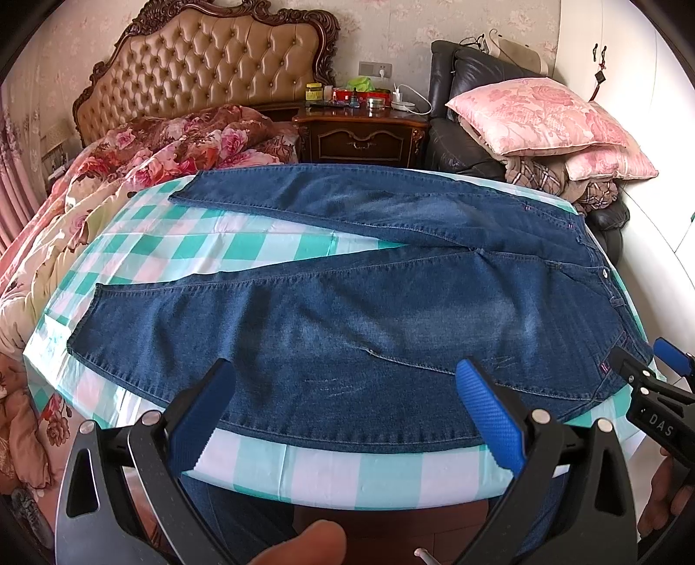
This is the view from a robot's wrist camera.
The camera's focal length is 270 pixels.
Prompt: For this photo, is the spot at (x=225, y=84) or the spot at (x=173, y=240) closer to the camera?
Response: The spot at (x=173, y=240).

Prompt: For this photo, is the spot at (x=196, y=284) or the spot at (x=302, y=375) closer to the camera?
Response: The spot at (x=302, y=375).

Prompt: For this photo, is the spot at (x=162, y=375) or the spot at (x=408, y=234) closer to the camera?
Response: The spot at (x=162, y=375).

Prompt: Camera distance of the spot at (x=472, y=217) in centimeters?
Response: ~38.3 centimetres.

